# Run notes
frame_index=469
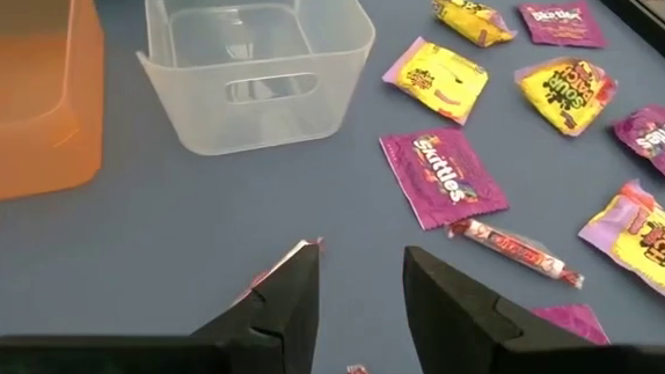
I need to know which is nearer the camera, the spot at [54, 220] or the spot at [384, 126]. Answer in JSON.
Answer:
{"result": "spot at [54, 220]"}
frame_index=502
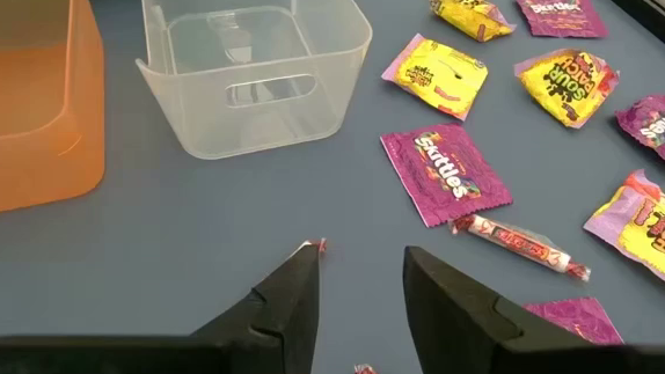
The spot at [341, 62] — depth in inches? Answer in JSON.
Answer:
{"result_in": 8.9}
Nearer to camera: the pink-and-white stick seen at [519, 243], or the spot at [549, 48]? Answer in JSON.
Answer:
{"result": "pink-and-white stick seen at [519, 243]"}
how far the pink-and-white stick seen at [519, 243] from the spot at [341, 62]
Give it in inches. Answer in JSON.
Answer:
{"result_in": 6.3}
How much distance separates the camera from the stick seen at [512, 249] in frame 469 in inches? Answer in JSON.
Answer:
{"result_in": 9.5}
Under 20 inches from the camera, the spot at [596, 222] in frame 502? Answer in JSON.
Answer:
{"result": true}
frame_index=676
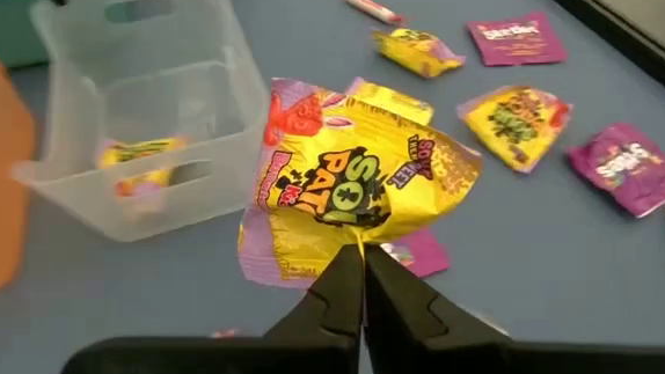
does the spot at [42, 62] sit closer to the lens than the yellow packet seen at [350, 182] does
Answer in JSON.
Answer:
{"result": false}
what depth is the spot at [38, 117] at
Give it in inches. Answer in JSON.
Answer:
{"result_in": 12.8}
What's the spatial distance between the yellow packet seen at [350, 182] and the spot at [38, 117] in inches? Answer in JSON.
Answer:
{"result_in": 13.6}
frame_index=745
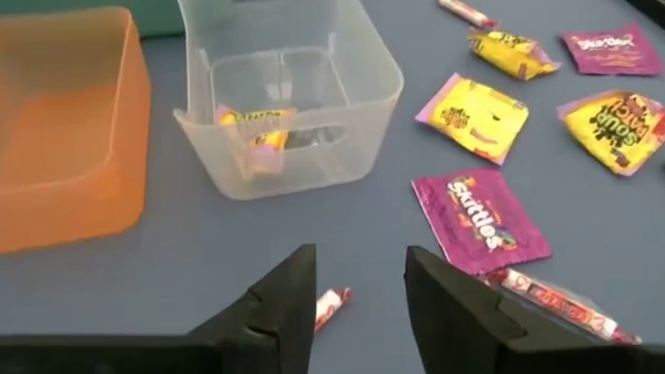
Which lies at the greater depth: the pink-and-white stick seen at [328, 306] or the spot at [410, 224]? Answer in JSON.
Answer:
{"result": "spot at [410, 224]"}
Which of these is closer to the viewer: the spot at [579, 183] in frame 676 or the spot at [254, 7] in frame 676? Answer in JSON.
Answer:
{"result": "spot at [579, 183] in frame 676"}
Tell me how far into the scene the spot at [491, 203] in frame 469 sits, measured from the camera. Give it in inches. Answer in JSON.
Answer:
{"result_in": 10.6}
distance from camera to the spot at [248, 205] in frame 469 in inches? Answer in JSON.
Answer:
{"result_in": 9.8}
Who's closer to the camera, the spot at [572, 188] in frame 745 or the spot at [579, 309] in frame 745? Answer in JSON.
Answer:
{"result": "spot at [579, 309] in frame 745"}
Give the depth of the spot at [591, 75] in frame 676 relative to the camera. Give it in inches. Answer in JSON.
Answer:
{"result_in": 14.3}
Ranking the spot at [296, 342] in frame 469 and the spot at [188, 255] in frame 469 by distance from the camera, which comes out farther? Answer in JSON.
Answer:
{"result": "spot at [188, 255] in frame 469"}
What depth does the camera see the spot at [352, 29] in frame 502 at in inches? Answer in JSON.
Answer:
{"result_in": 10.1}
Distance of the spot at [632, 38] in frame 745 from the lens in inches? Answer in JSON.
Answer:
{"result_in": 15.8}
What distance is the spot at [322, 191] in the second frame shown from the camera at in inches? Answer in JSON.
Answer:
{"result_in": 10.3}
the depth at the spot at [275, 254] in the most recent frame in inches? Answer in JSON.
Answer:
{"result_in": 9.8}
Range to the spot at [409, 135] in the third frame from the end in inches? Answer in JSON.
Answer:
{"result_in": 11.6}
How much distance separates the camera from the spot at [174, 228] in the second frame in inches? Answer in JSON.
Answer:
{"result_in": 9.3}
